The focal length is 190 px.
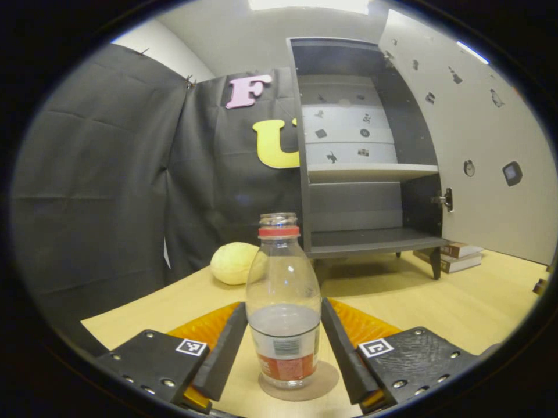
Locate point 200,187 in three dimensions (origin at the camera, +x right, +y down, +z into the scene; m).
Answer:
(-0.418, -0.132, 0.925)

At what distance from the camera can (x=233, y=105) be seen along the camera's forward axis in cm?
94.6

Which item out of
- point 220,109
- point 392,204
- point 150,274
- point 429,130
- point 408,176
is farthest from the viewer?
point 220,109

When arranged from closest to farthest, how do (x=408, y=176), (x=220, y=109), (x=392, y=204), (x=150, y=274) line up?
(x=408, y=176), (x=392, y=204), (x=150, y=274), (x=220, y=109)

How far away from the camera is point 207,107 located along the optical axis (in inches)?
37.95

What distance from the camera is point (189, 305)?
0.380 m

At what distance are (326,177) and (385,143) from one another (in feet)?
1.253

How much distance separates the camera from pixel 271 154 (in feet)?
2.884

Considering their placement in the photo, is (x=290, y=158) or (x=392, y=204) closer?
(x=392, y=204)

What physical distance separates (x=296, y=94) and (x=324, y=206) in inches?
17.53

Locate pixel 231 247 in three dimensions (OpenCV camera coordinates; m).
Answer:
(-0.154, 0.140, 0.570)

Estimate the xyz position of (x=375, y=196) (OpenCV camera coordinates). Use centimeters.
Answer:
(36.6, -5.5, 63.5)

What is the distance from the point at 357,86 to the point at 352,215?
0.725 meters

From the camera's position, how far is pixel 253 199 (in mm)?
893

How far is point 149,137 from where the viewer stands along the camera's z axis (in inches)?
30.53

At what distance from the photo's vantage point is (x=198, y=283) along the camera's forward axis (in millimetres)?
539

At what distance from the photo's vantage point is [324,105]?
2.252 ft

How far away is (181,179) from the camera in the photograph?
926 mm

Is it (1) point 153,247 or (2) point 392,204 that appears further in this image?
(1) point 153,247

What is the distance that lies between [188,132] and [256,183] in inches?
23.04

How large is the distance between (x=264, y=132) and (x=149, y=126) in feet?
2.248

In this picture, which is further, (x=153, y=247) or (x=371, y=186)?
(x=153, y=247)

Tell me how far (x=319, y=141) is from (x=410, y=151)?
35.6 centimetres
